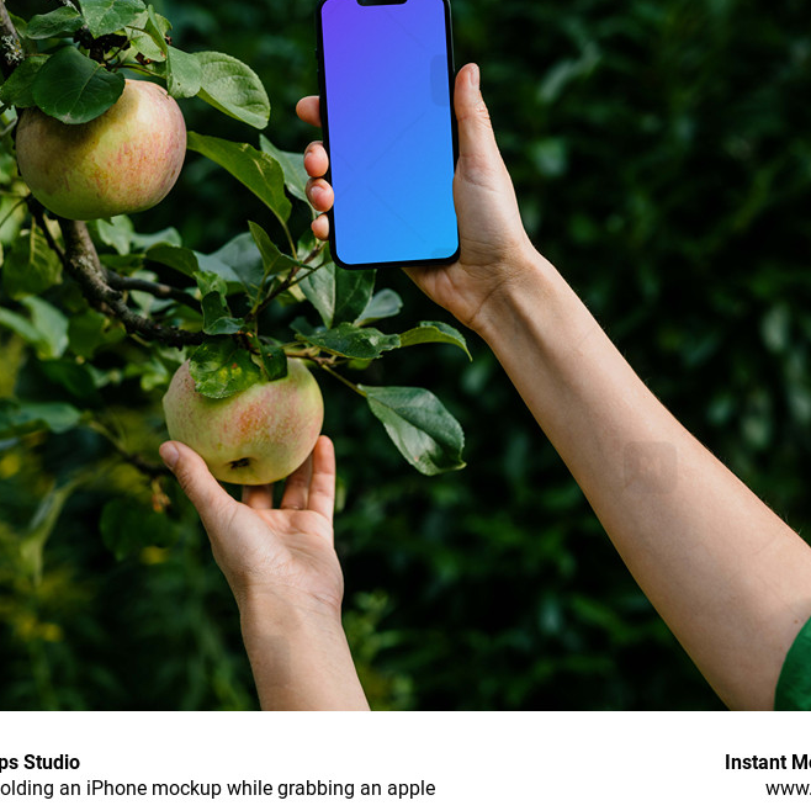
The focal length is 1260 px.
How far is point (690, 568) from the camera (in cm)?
62.3
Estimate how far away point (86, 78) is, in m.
0.539
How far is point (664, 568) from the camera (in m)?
0.629
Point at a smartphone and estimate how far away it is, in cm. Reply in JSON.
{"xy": [390, 125], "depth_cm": 70.0}
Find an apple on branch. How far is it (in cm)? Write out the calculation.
Location: (105, 155)
Edge pixels: (22, 176), (186, 133)
Size in the image = √((186 − 22)² + (176 − 133)²) = 170 px
Actual size ≈ 7.6 cm
Depth = focal length × actual size ÷ size in the image = 1260 × 7.6 ÷ 170 = 56.3 cm
